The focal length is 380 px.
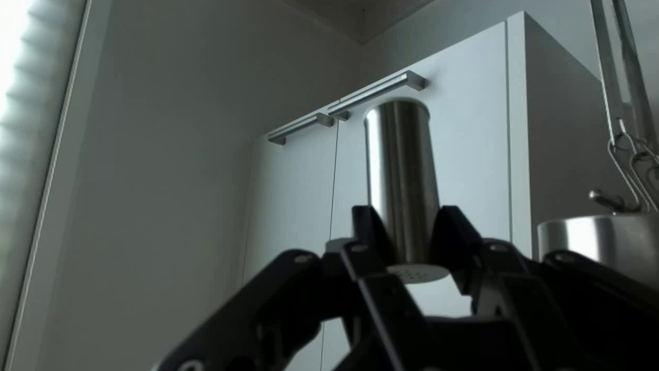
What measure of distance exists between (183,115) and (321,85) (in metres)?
0.379

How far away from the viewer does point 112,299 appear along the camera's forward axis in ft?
2.269

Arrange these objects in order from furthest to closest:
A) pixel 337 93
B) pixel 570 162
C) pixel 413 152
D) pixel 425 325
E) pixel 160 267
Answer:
1. pixel 337 93
2. pixel 160 267
3. pixel 570 162
4. pixel 413 152
5. pixel 425 325

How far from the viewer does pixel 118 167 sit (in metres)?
0.731

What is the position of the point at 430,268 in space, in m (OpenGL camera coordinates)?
(0.039, -0.032, -0.148)

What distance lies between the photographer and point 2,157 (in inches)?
26.71

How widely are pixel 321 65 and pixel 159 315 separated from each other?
721 mm

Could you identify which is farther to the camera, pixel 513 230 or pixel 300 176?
pixel 300 176

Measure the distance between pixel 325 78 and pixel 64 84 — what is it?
590 mm

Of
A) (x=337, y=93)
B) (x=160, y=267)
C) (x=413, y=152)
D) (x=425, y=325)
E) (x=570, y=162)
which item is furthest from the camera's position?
(x=337, y=93)

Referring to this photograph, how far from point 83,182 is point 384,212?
2.349 ft

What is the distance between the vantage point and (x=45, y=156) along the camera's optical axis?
71.1cm

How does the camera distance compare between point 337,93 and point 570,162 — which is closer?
point 570,162

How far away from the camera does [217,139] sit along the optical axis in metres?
0.846

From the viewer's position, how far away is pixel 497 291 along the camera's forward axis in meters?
0.100

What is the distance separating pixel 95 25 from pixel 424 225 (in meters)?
0.847

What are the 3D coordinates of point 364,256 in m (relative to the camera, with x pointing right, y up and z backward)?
(0.011, -0.023, -0.121)

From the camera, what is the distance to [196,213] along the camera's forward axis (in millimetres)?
796

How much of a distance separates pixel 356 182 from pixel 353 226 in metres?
0.417

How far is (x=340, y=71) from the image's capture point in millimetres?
1075

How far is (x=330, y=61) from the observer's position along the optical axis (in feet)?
3.486

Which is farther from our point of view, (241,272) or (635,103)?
(241,272)

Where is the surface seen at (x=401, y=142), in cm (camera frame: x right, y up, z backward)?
(3.1, 1.9, -16.6)
